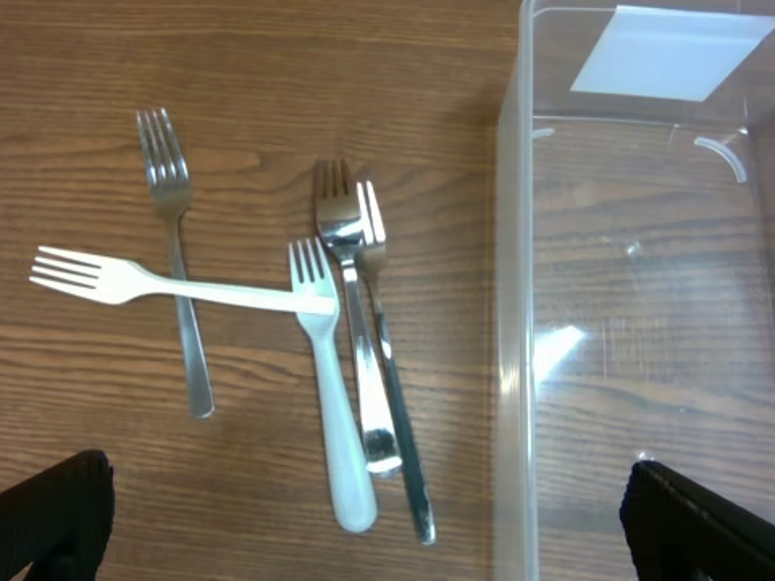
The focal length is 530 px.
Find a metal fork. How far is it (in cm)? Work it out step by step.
Pixel: (339, 218)
Edges: (328, 163), (390, 473)
Size in the image = √((390 − 328)² + (473 − 163)²) = 316 px
Actual size ≈ 18.6 cm
Distance = focal length × actual size / size in the image = 530 × 18.6 / 316 = 31.2 cm
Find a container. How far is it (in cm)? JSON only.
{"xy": [690, 178], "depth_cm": 32.5}
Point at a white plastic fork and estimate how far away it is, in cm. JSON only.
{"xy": [105, 280], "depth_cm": 30.5}
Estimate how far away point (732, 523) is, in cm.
7.0
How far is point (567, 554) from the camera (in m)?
0.27
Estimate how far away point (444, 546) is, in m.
0.28
